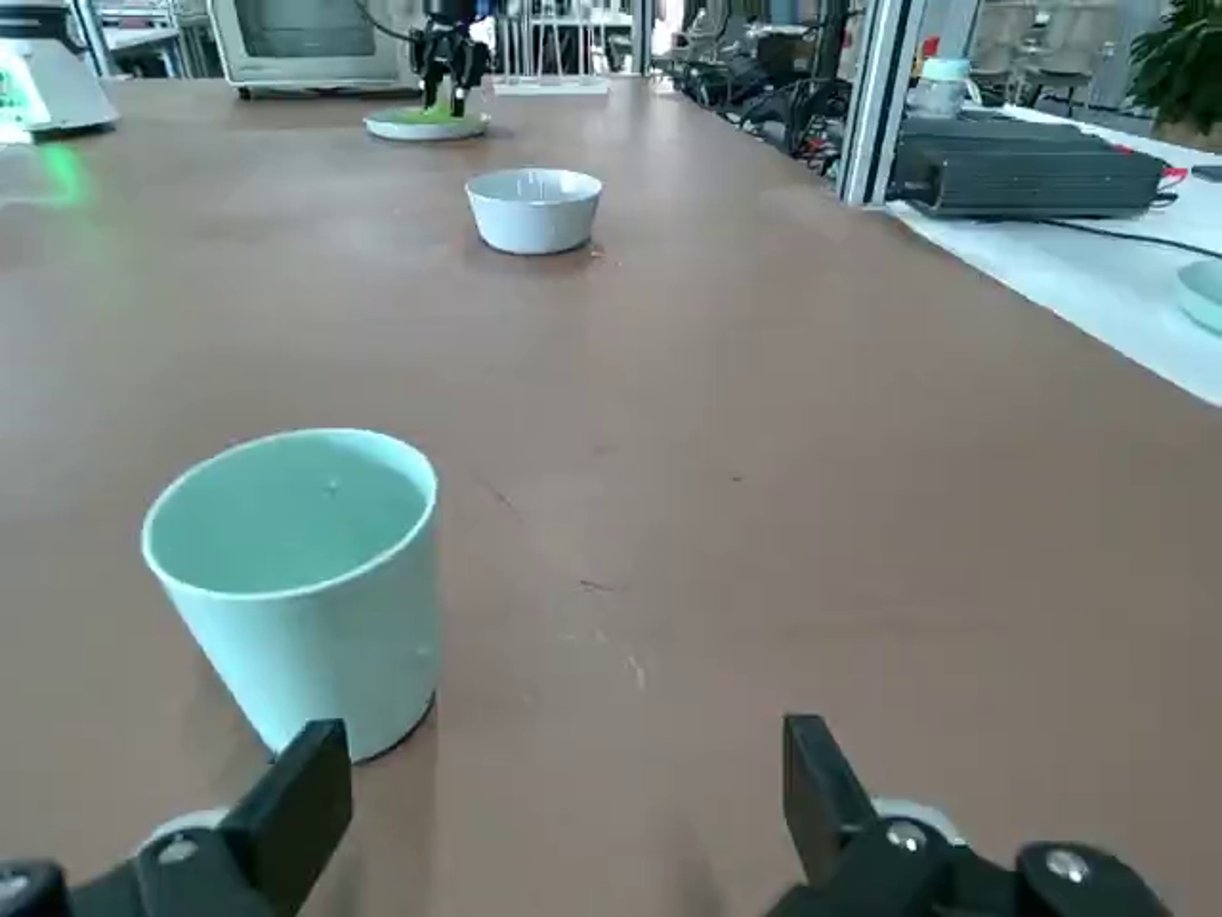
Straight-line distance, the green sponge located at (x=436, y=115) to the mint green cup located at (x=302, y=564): one hundred three centimetres.
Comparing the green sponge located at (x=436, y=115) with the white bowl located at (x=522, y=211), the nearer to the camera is the white bowl.
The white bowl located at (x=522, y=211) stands five centimetres high.
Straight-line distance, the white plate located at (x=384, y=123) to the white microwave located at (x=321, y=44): forty-three centimetres.
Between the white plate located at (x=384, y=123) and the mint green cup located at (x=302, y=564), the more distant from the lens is the white plate.
